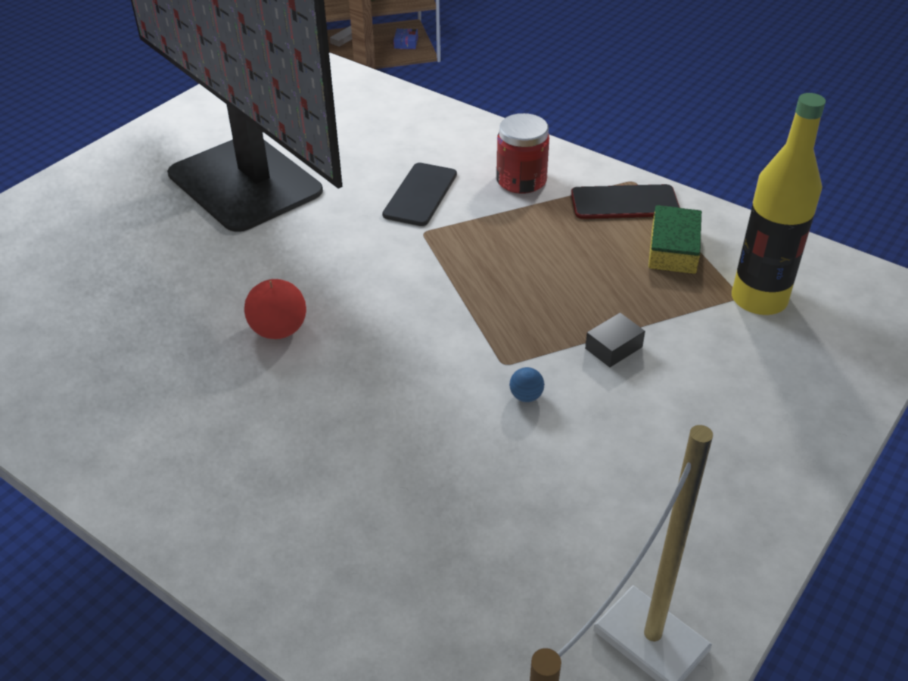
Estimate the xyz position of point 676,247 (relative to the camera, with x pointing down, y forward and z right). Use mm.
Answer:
(-129, 1390, 306)

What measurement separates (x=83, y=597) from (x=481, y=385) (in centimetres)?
100.2

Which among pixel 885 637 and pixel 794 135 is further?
pixel 885 637

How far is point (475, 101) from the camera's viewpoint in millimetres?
3090

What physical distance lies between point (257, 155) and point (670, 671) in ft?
3.178

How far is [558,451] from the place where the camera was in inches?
46.30

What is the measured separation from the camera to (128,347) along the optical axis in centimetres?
130.9

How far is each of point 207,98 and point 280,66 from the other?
0.521 meters

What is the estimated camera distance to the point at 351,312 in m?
1.356

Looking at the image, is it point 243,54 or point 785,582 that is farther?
point 243,54

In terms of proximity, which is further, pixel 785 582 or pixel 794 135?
pixel 794 135

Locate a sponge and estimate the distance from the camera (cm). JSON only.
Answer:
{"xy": [676, 239], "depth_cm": 140.2}

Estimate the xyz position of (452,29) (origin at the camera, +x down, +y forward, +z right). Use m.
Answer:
(-1.063, 3.440, -0.006)

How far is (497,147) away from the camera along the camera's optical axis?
1.524m

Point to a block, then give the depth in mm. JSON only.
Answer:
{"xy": [614, 340], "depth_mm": 1269}

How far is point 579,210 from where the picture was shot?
150.3 centimetres

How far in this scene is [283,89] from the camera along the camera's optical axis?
4.325 ft

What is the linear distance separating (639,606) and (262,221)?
0.810m

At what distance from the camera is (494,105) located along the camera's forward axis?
10.081 feet
